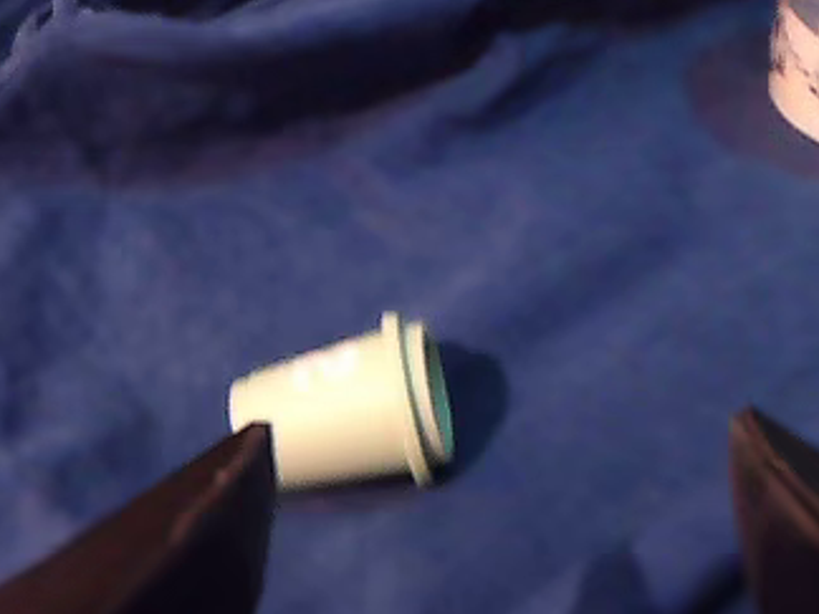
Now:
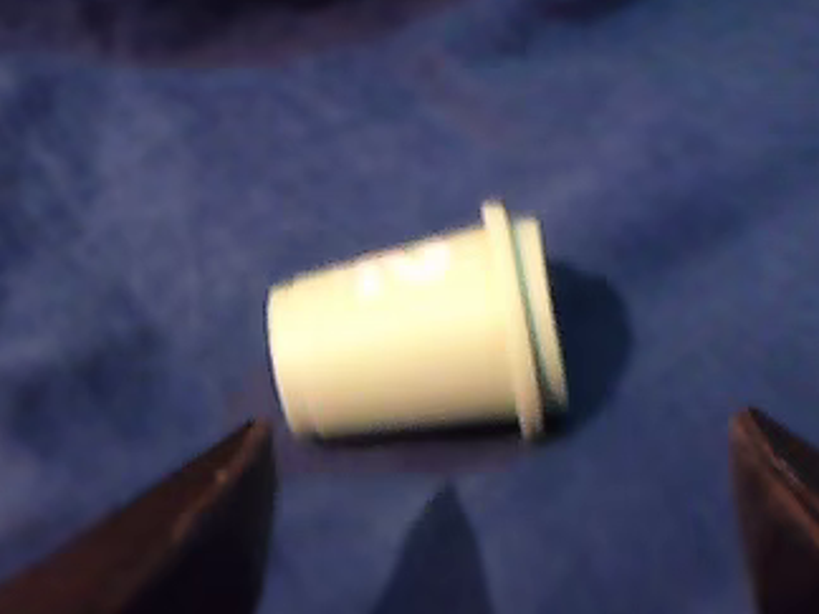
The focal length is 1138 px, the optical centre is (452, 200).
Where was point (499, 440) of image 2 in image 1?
[400, 487]
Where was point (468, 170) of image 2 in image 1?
[388, 268]
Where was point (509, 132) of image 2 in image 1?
[420, 234]
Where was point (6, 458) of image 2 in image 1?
[47, 518]
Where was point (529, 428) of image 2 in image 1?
[420, 477]
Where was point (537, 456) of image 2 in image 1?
[429, 495]
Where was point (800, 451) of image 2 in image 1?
on the gripper
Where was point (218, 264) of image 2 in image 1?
[195, 357]
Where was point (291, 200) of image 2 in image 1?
[251, 301]
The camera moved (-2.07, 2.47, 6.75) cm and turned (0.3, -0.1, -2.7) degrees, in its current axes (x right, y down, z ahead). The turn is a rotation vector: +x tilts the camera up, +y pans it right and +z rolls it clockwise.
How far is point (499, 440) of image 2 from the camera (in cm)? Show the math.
In image 1: (400, 487)
Lens distortion: small
Corrected for the turn = (400, 487) rotated by (-0.3, 0.1, 2.7) degrees = (388, 491)
Disparity in x = 388 - 499 = -111 px
Pixels from centre = 388 - 452 = -64 px
Depth = (focal length * move right - pixels from centre * move ahead) / disparity = (1138 * (-2.07) - (-64) * 6.75) / (-111) = (-2355.66 - (-432)) / (-111) = -1923.66 / (-111) = 17.3 cm
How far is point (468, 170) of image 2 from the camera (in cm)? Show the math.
In image 1: (388, 268)
Lens distortion: small
Corrected for the turn = (388, 268) rotated by (-0.3, 0.1, 2.7) degrees = (387, 271)
Disparity in y = 271 - 170 = 101 px
Pixels from centre = 271 - 200 = 71 px
Depth = (focal length * move down - pixels from centre * move ahead) / disparity = (1138 * 2.47 - 71 * 6.75) / 101 = (2810.86 - 479.25) / 101 = 2331.61 / 101 = 23.1 cm
